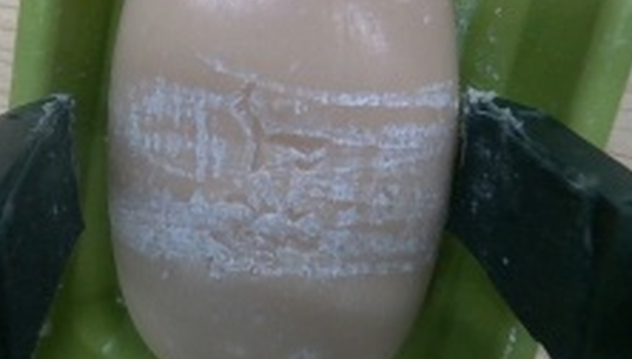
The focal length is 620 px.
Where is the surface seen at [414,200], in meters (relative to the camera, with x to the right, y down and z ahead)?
(0.012, 0.003, 0.083)

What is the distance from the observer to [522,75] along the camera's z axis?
0.112 metres

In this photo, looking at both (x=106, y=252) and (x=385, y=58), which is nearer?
(x=385, y=58)

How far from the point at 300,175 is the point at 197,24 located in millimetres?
23

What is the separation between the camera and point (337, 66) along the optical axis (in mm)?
75

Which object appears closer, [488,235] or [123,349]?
[488,235]

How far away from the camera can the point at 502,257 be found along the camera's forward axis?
88mm

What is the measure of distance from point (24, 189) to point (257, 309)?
0.113 feet

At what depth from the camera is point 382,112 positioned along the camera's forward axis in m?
0.078

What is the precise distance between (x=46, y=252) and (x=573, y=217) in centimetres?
6.3

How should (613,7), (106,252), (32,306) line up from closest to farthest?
(32,306) → (613,7) → (106,252)

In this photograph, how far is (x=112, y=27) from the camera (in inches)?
4.18

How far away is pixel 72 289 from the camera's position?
0.389ft

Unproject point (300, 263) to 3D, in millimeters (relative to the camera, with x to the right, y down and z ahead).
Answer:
(-2, 11, 83)

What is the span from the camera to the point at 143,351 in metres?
0.128

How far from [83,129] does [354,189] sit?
0.044 metres

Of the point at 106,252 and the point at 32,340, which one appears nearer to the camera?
the point at 32,340

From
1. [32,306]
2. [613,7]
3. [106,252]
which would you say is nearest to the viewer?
[32,306]

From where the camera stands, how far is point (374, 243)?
83 mm

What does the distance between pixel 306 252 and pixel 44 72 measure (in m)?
0.046

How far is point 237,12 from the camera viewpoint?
7.3cm

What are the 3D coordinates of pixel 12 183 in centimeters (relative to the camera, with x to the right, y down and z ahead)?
(-3.4, 0.1, 6.6)

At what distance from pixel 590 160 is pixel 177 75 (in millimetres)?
50
